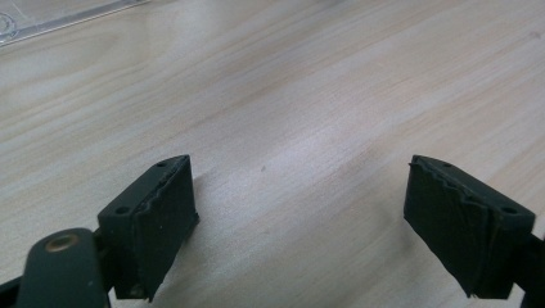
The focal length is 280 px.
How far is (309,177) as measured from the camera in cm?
11.3

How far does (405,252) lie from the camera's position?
0.105 meters

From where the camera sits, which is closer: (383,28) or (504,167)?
(504,167)

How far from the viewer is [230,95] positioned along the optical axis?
124 mm

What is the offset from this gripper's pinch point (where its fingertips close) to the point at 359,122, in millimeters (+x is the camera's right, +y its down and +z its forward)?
(29, -22, 11)

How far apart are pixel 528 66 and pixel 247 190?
161 mm

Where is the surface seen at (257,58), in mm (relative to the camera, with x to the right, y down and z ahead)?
(-7, -46, 133)

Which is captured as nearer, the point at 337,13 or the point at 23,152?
the point at 23,152

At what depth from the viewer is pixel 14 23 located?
0.128 metres

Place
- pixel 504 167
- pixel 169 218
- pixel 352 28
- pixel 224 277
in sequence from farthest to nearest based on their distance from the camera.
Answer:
pixel 352 28 > pixel 504 167 > pixel 224 277 > pixel 169 218

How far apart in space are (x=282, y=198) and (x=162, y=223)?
0.050 m

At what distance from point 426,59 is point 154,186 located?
0.464 feet

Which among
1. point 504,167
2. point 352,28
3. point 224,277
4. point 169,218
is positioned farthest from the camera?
point 352,28

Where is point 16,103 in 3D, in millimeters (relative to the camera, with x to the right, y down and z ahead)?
(-106, -21, 114)

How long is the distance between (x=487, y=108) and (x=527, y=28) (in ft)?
0.221

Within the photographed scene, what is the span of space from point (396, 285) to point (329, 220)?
33 mm

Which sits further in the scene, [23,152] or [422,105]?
[422,105]

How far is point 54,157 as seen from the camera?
107 millimetres

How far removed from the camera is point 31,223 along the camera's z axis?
0.098 m

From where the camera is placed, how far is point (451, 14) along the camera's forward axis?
156 millimetres

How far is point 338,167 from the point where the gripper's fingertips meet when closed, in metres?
0.018

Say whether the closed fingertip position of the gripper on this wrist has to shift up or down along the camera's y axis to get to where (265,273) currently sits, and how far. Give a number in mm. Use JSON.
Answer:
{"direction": "down", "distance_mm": 35}

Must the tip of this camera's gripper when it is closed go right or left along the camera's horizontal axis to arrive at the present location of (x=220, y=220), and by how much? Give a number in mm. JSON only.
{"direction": "left", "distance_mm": 29}

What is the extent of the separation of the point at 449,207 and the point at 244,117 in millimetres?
81

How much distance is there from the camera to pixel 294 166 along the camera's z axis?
11.4cm

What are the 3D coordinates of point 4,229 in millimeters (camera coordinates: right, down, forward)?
(-93, 26, 96)

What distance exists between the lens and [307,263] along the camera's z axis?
0.100 meters
